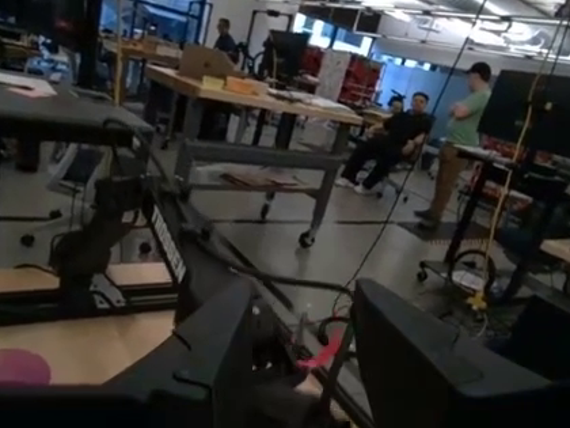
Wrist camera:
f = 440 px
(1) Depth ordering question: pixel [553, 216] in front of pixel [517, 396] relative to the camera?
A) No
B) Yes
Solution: A) No
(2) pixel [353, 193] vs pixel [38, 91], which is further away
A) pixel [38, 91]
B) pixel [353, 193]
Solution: B) pixel [353, 193]
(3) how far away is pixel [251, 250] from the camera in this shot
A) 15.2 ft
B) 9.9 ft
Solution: B) 9.9 ft
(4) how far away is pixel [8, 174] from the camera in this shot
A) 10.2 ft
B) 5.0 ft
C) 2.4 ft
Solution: A) 10.2 ft
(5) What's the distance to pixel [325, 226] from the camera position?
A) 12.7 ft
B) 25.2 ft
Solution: A) 12.7 ft
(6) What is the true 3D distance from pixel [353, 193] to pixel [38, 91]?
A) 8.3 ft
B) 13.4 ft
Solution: B) 13.4 ft
